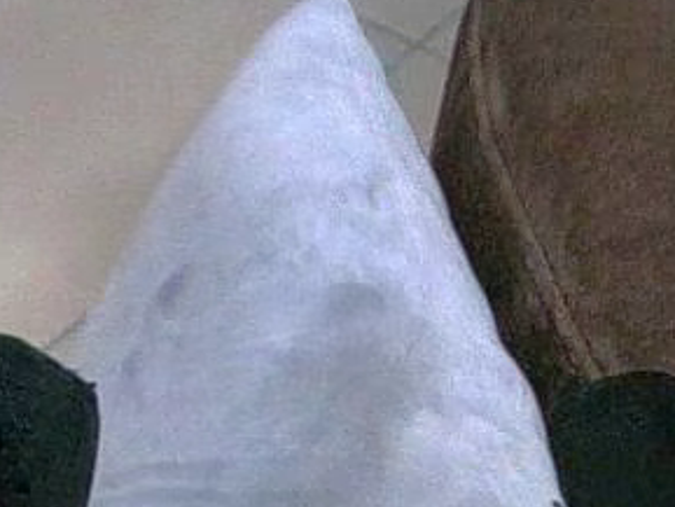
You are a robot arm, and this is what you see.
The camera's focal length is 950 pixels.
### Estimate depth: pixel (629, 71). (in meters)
0.299 m

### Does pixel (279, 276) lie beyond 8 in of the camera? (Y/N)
Y

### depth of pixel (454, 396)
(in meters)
0.233 m

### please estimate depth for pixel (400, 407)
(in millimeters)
229 mm

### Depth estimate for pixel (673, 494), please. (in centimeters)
7.9 cm

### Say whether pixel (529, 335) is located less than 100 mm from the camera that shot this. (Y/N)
N

